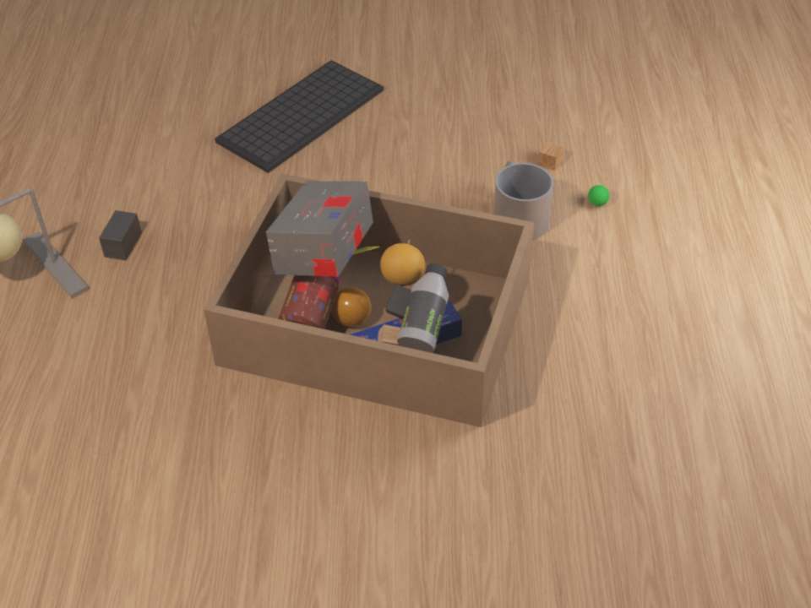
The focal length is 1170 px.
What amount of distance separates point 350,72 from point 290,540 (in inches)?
38.97

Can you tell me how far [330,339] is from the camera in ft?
5.204

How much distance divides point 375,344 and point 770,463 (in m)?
0.555

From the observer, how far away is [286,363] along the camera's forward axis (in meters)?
1.655

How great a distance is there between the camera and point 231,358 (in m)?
1.686

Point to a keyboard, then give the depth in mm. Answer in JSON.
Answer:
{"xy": [298, 116], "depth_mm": 2083}

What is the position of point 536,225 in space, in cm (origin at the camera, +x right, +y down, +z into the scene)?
(20.7, -12.4, 186.0)

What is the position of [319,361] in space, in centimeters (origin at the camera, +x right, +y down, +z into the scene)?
(-11.9, 7.9, 162.8)

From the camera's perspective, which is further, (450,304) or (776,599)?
(450,304)

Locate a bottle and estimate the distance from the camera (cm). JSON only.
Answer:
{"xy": [425, 311], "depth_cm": 161.0}

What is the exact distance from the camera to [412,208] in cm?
177.1

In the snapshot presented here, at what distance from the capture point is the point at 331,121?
81.75 inches

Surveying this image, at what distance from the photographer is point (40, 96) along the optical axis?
215.9cm

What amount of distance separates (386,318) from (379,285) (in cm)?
7.2

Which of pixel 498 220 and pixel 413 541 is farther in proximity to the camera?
pixel 498 220

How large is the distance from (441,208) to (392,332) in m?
0.221

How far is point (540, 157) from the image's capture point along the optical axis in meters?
1.994

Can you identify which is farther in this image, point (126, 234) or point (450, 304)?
point (126, 234)

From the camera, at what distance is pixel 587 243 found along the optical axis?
187.6 cm
